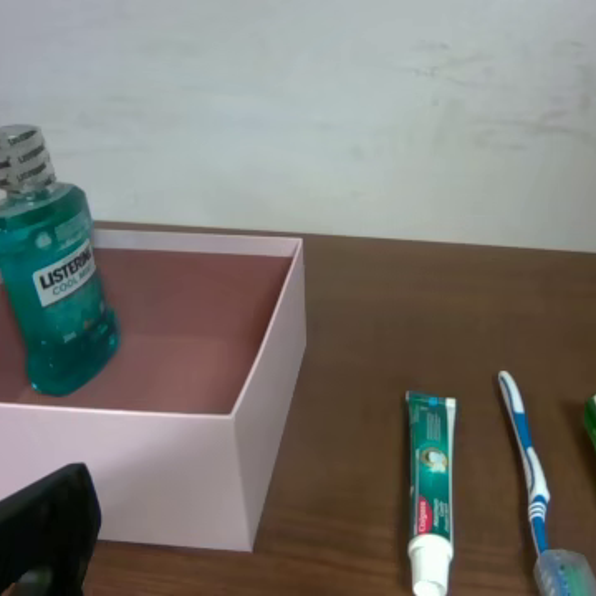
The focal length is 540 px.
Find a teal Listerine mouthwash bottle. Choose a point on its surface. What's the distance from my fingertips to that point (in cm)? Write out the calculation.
Where the fingertips would meet: at (353, 493), depth ≈ 9.5 cm
Teal Listerine mouthwash bottle: at (33, 229), depth ≈ 31.9 cm
Ahead = object depth − fingertip depth = 31.9 − 9.5 = 22.4 cm
Right of the fingertips ≈ -19.1 cm
Down from the fingertips ≈ -7.5 cm
Straight-line distance = √(ahead² + right² + down²) = √(22.4² + (-19.1)² + (-7.5)²) = 30.4 cm
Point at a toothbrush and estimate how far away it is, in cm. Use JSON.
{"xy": [512, 396], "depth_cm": 36.9}
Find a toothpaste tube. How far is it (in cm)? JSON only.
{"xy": [431, 552], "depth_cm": 25.5}
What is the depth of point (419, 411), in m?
0.350
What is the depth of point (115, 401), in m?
0.372
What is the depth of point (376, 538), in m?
0.283
